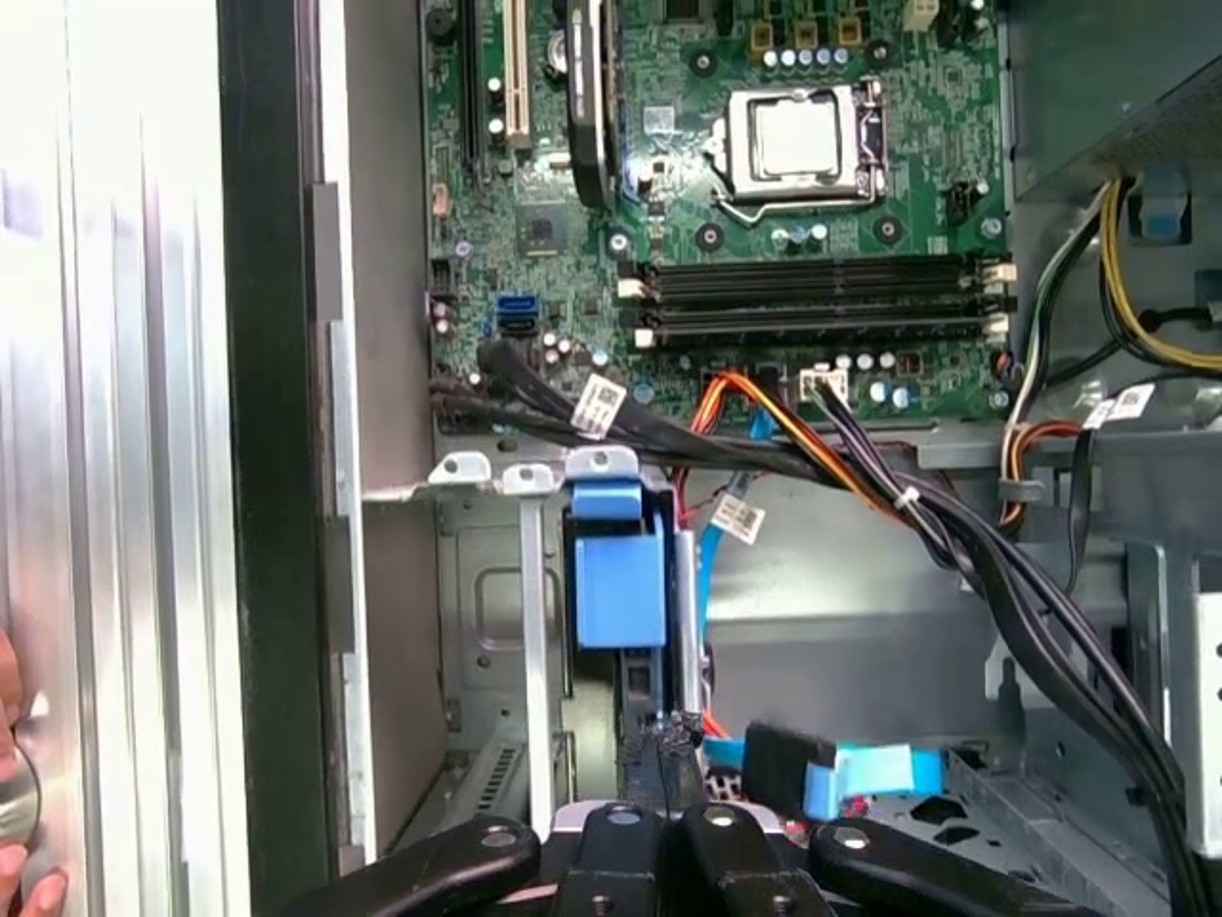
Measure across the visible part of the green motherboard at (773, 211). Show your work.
Real span ≈ 24.2 cm
Endpoints: (430, 211), (1005, 211)
Span in pixels = 1005 − 430 = 575 px
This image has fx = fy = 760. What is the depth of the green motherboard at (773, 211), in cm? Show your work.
Distance = focal length × real span ÷ span in pixels = 760 × 24.2 ÷ 575 = 32.0 cm
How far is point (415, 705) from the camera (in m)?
0.280
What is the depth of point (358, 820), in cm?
17.3
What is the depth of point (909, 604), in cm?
33.4
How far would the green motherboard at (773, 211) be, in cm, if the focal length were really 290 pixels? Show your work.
Distance = focal length × real span ÷ span in pixels = 290 × 24.2 ÷ 575 = 12.2 cm
